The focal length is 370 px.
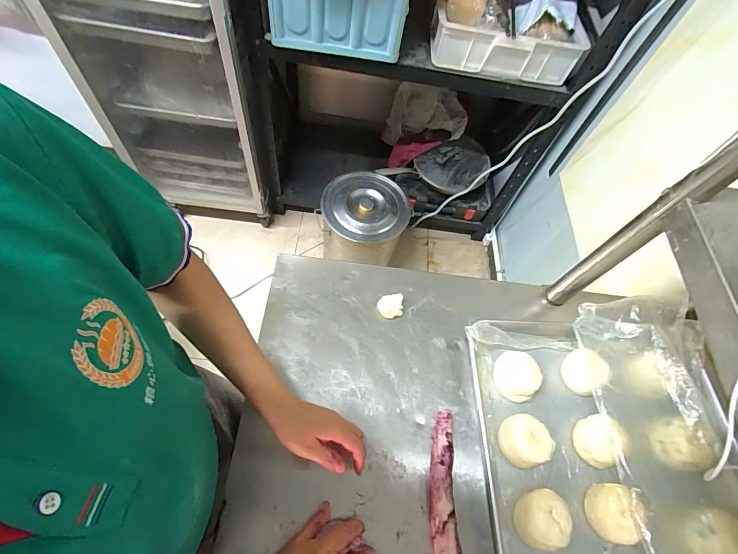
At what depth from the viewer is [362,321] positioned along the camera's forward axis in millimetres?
627

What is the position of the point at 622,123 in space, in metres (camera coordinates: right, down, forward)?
(0.700, -0.423, 1.014)

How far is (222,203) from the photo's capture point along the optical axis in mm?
1612

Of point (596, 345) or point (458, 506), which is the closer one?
point (458, 506)

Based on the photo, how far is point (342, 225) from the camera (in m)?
1.318

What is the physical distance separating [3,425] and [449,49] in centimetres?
121.6

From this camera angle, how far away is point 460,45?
102.5 cm

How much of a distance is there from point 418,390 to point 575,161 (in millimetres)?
1026

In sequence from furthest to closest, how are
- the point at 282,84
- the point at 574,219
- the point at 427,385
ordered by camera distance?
the point at 282,84 > the point at 574,219 > the point at 427,385

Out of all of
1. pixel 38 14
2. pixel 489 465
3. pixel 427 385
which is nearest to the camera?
pixel 489 465

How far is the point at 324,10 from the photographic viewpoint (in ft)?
3.293

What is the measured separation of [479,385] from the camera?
21.85 inches

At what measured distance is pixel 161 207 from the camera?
1.107ft

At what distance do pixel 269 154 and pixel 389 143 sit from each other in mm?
607

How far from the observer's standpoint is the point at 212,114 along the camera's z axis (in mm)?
1245

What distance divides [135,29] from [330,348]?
1087mm

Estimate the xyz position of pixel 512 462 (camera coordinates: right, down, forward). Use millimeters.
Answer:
(208, 269, 532)

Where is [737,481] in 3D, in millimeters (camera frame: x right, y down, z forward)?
(522, 289, 521)

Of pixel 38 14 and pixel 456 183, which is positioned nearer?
pixel 38 14

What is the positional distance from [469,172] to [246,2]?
973 mm

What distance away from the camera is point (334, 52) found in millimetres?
1087

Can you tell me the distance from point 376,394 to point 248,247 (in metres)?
1.356
